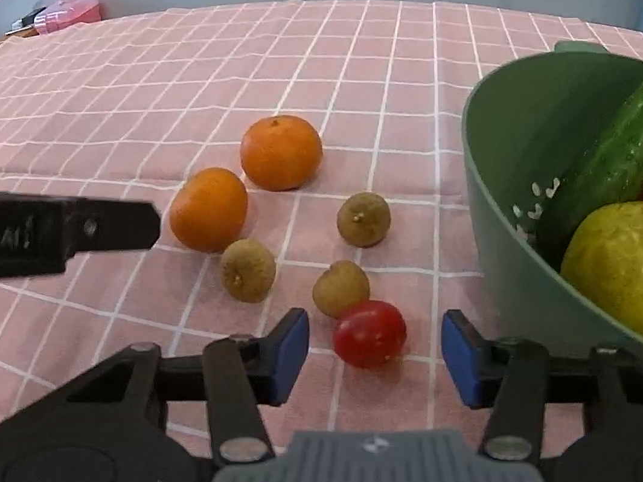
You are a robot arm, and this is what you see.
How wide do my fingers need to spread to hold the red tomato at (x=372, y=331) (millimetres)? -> I'd put it at 30 mm.
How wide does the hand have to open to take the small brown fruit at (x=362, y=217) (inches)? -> Around 1.0 in, I'd say.
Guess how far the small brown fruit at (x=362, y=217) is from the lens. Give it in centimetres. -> About 21.4 cm.
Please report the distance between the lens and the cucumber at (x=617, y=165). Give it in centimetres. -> The depth is 19.0 cm.
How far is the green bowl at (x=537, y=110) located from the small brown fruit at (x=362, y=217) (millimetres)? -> Around 106 mm.
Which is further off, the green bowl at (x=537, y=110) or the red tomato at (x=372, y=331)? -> It's the green bowl.
